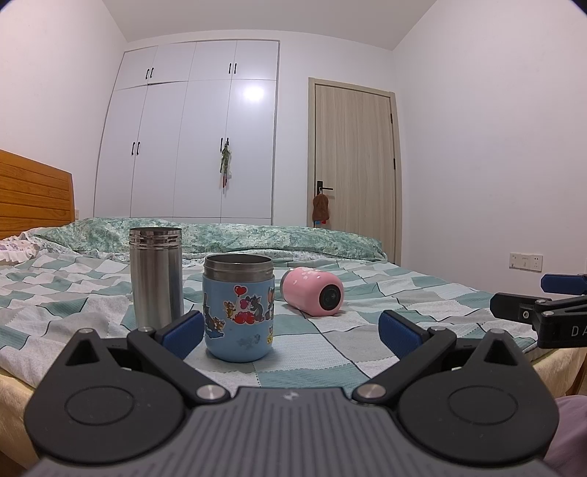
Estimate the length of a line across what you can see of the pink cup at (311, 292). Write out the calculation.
Real span ≈ 7.9 cm
Endpoints: (307, 313), (317, 269)
Span in the image = √((317 − 307)² + (313 − 269)²) = 45 px
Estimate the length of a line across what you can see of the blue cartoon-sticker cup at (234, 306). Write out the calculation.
Real span ≈ 7.8 cm
Endpoints: (202, 306), (273, 308)
Span in the image = √((273 − 202)² + (308 − 306)²) = 71 px
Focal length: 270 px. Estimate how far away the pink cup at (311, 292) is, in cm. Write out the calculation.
Distance = focal length × real span ÷ span in the image = 270 × 7.9 ÷ 45 = 47.4 cm
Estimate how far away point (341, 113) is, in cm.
239.5
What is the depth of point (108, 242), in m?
1.059
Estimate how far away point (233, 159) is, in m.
2.272
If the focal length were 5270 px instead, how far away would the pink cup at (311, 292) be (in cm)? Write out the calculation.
Distance = focal length × real span ÷ span in the image = 5270 × 7.9 ÷ 45 = 925.2 cm
